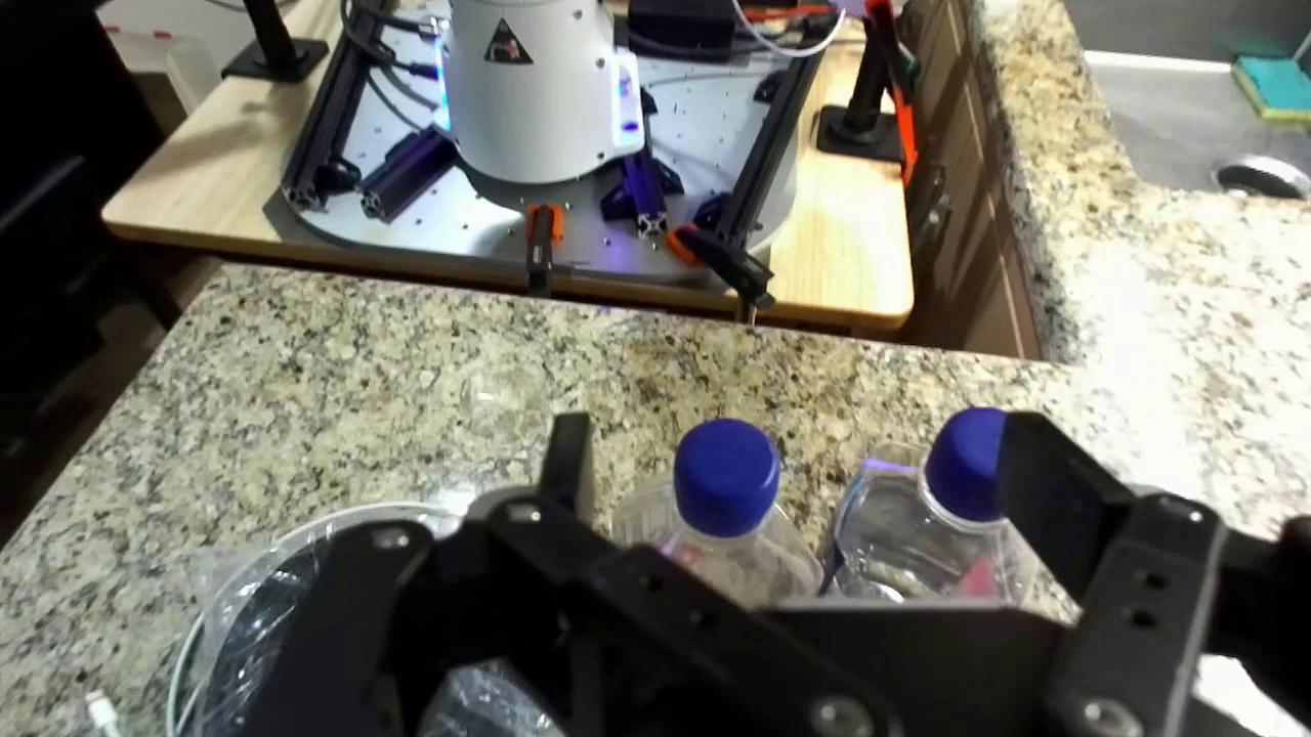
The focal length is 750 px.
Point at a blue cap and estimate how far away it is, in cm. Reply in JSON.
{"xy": [725, 459], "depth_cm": 21.2}
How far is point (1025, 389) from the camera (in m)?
0.46
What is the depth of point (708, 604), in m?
0.09
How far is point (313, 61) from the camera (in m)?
0.78
